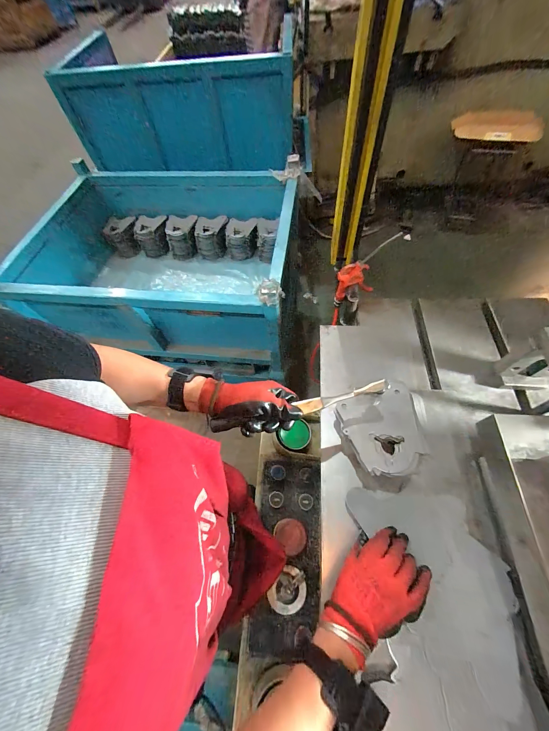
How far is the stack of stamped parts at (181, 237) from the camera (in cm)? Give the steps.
Opposite edges: (180, 217), (180, 260)
True span ≈ 20.0 cm
Span in pixels = 260 − 217 = 43 px
Focal length ≈ 270 px
Depth = focal length × true span / span in pixels = 270 × 20.0 / 43 = 125.6 cm
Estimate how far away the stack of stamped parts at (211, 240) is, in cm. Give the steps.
Opposite edges: (211, 218), (211, 260)
True span ≈ 19.4 cm
Span in pixels = 260 − 218 = 42 px
Depth = focal length × true span / span in pixels = 270 × 19.4 / 42 = 124.7 cm
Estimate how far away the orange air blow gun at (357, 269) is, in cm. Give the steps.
Opposite edges: (410, 227), (333, 313)
True span ≈ 27.9 cm
Span in pixels = √((410 − 333)² + (313 − 227)²) = 115 px
Depth = focal length × true span / span in pixels = 270 × 27.9 / 115 = 65.5 cm
